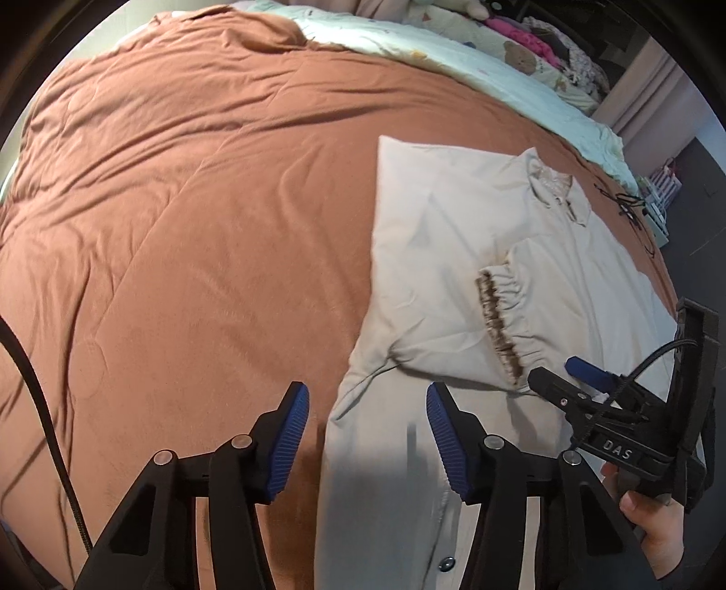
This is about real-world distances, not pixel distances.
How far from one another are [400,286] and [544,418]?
182mm

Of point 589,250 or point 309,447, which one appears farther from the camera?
point 589,250

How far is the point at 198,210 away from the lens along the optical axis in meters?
0.219

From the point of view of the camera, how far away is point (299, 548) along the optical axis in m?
0.137

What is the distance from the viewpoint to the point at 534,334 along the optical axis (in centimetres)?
23.1

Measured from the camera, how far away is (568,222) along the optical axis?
35.7cm

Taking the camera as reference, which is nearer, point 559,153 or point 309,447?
point 309,447

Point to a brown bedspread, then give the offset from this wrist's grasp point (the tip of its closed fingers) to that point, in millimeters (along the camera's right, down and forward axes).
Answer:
(204, 204), offset (-153, -138, 92)

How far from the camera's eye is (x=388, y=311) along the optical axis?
209 millimetres

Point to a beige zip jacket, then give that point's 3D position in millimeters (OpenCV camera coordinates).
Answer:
[453, 255], at (85, -54, 252)

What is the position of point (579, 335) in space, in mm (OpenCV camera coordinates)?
(246, 26, 251)

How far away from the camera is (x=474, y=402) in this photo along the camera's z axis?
0.651 ft

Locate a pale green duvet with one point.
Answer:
[475, 58]

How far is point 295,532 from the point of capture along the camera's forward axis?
0.464ft

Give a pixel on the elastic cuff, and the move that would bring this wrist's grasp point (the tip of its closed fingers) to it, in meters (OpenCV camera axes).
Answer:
[504, 317], offset (0.126, -0.030, 0.099)

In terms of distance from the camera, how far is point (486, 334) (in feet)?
0.735

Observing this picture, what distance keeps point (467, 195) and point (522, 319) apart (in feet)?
0.528

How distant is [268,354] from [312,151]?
23.6cm

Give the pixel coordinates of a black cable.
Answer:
(629, 204)

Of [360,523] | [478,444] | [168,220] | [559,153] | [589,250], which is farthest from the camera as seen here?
[559,153]

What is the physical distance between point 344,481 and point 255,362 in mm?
100

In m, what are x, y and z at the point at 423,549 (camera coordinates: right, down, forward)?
(0.041, 0.166, 0.140)
